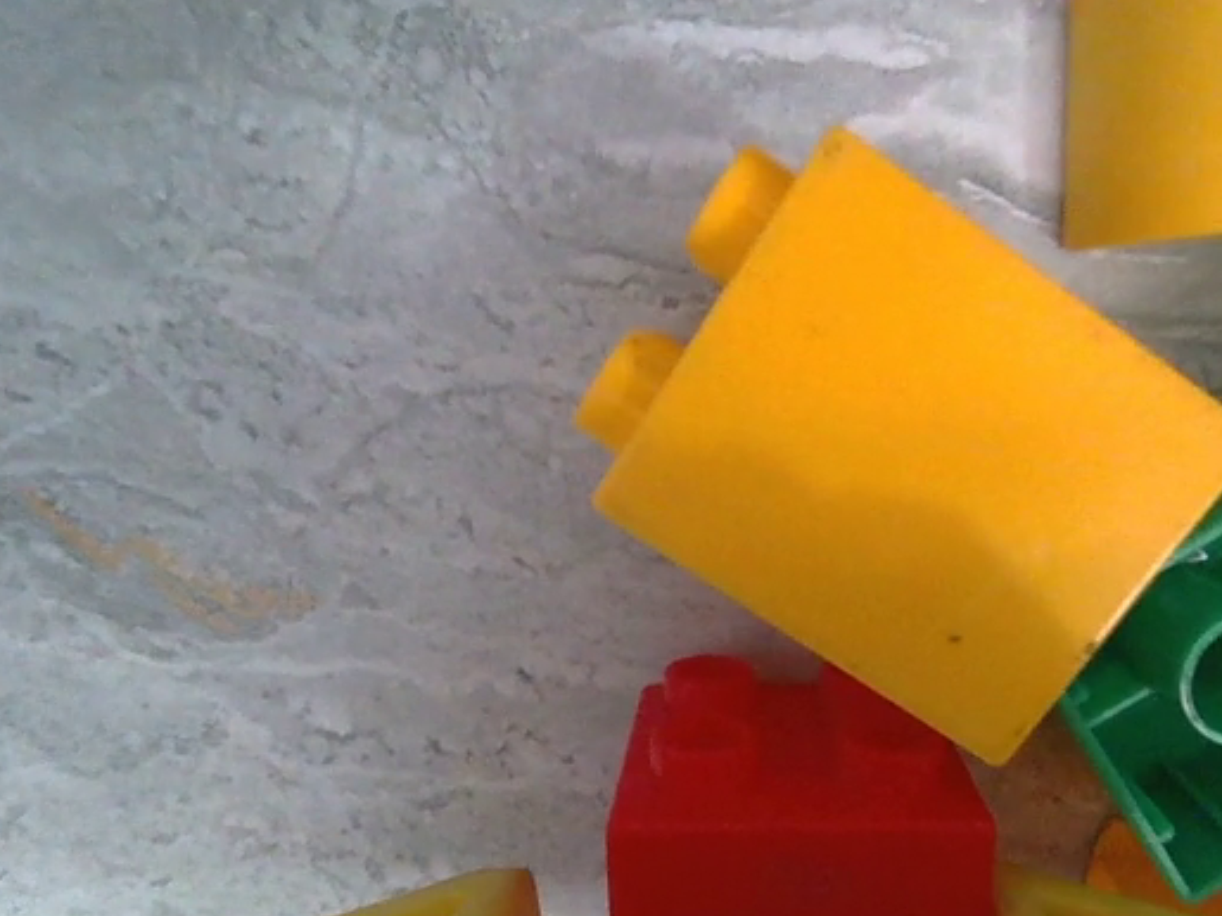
In a left-to-right scan of the image, is the yellow-orange brick near 921,449 met after or before the midpoint? Answer in JSON.
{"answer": "after"}
Splitting the image down the middle and listing items per half, on which half's list, left or right, does the yellow-orange brick near 921,449 not appear? Answer in JSON.
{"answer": "left"}
Sliding the upright red brick near 803,912 straight sideways out of the frame, which way is the shorter trip, right or left? Answer in JSON.
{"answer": "right"}
